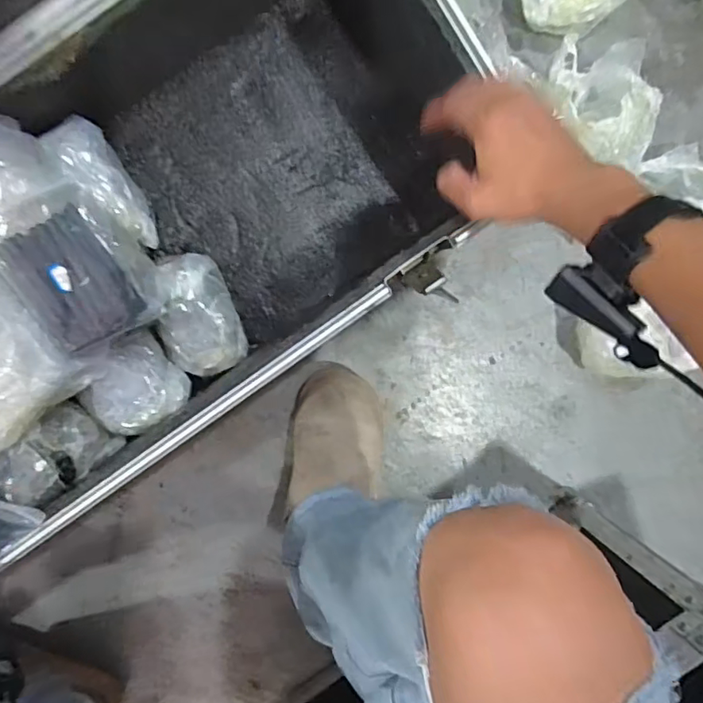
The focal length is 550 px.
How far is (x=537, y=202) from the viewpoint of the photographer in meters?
0.41

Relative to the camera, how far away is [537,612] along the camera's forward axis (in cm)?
25.1

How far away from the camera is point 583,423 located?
77.5 cm

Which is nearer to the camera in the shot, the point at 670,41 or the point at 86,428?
the point at 86,428

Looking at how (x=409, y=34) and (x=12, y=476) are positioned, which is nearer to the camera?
(x=12, y=476)

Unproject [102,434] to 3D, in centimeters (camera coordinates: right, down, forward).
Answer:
(-27.2, 9.0, 57.6)

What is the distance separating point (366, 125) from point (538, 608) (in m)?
0.56

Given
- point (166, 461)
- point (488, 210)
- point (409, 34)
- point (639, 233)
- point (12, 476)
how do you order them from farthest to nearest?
1. point (166, 461)
2. point (409, 34)
3. point (12, 476)
4. point (488, 210)
5. point (639, 233)

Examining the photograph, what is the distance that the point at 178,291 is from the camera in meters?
0.56

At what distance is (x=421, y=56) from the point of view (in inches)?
22.34

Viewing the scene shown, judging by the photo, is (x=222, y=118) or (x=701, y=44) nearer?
(x=222, y=118)

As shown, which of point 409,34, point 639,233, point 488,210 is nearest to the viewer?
point 639,233

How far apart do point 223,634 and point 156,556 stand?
14.7cm

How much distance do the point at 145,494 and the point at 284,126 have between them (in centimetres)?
49.9

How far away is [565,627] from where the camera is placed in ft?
0.82

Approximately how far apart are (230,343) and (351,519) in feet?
0.74

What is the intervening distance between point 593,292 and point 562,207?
0.213ft

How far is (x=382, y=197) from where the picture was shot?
661mm

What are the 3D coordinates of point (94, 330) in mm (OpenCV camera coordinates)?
(-233, -19, 477)

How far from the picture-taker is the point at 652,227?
0.35 m

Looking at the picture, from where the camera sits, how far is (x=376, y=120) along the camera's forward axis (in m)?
0.65

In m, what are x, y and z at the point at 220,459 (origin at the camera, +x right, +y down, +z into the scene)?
(-0.176, 0.143, 0.716)

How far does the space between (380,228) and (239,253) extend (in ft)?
0.57
